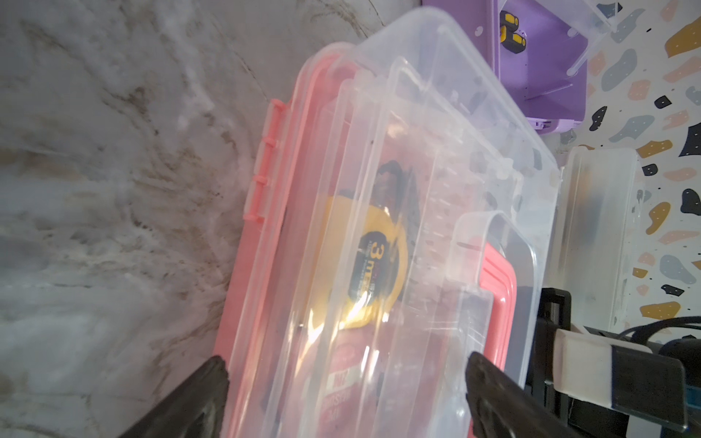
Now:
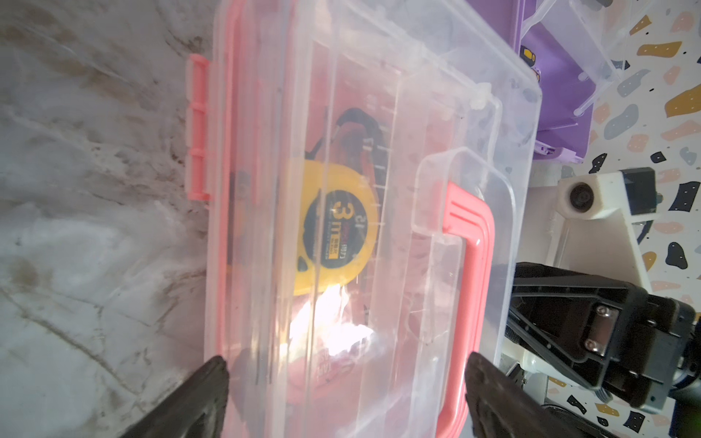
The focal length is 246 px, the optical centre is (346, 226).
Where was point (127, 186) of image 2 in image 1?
[91, 266]
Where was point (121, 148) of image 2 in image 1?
[75, 228]
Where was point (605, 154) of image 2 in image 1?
[605, 108]
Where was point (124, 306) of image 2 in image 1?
[114, 388]
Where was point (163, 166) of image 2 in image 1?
[127, 236]
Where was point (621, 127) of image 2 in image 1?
[620, 75]
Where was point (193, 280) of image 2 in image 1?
[182, 343]
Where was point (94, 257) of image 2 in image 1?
[70, 348]
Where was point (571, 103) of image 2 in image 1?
[563, 63]
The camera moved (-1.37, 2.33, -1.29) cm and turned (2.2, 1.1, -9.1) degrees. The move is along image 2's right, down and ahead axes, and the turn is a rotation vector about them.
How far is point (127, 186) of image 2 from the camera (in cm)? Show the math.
Same point in image 1: (91, 266)
Lens distortion: small
Corrected for the turn = (91, 266) rotated by (-2.2, -1.1, 9.1) degrees = (76, 234)
Shift in x = 76 - 127 = -51 px
Pixels from centre = 76 - 346 = -270 px
Depth = (focal length × move right - pixels from centre × move ahead) / shift = (246 × (-1.37) - (-270) × (-1.29)) / (-51) = (-337.02 - 348.3) / (-51) = -685.32 / (-51) = 13.4 cm
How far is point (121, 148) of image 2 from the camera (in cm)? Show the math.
Same point in image 1: (75, 228)
Lens distortion: small
Corrected for the turn = (75, 228) rotated by (-2.2, -1.1, 9.1) degrees = (67, 193)
Shift in x = 67 - 121 = -54 px
Pixels from centre = 67 - 346 = -279 px
Depth = (focal length × move right - pixels from centre × move ahead) / shift = (246 × (-1.37) - (-279) × (-1.29)) / (-54) = (-337.02 - 359.91) / (-54) = -696.93 / (-54) = 12.9 cm
